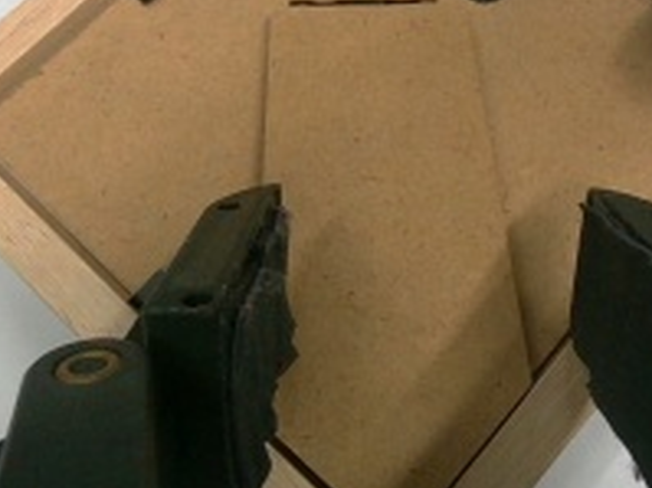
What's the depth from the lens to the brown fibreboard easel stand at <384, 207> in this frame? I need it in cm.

11.3

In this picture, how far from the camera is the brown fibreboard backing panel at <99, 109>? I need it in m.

0.128

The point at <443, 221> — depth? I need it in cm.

11.1

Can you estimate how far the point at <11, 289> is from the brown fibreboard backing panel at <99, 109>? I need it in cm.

4.6

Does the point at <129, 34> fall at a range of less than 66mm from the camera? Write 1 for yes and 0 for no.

0

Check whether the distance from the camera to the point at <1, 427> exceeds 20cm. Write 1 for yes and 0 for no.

0

